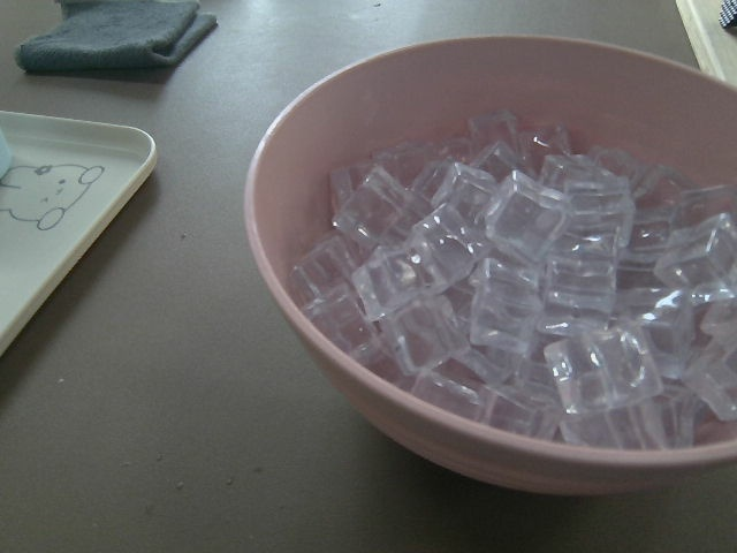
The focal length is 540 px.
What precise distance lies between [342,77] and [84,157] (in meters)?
0.21

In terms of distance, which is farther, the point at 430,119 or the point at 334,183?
the point at 430,119

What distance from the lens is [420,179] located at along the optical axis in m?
0.23

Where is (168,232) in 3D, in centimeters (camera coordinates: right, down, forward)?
(-11.2, -2.7, 30.0)

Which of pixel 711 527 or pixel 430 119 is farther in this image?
pixel 430 119

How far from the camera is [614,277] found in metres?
0.18

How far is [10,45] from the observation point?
1.503 feet

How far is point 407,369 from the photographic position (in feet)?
0.55

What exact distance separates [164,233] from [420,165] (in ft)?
0.50

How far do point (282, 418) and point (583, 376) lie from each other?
123 mm

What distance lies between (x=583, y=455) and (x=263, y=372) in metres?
0.16

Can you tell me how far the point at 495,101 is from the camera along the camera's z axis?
0.25 m

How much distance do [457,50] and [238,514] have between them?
0.21 m

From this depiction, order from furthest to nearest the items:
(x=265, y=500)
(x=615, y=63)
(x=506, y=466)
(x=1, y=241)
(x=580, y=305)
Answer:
(x=1, y=241) > (x=615, y=63) > (x=265, y=500) > (x=580, y=305) > (x=506, y=466)

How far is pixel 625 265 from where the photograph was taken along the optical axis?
0.631 feet

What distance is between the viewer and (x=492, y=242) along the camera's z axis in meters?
0.19

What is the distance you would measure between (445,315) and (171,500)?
0.13m

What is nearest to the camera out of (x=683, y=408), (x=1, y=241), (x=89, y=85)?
(x=683, y=408)

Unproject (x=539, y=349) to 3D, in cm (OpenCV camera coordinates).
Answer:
(5.4, 2.2, 16.8)

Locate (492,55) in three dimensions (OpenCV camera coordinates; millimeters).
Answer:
(56, -102, 244)

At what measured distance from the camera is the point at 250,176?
0.16 meters

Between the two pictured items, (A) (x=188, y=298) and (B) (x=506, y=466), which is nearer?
(B) (x=506, y=466)

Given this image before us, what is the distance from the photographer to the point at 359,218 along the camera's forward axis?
20.6cm
